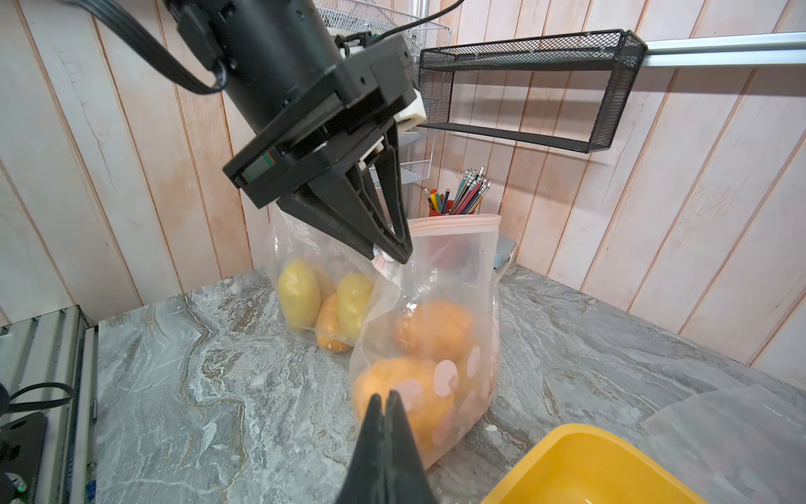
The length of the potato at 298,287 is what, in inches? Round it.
about 3 in
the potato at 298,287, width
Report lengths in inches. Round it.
about 2 in
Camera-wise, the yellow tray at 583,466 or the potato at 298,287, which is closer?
the yellow tray
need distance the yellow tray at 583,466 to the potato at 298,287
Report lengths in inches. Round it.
about 14 in
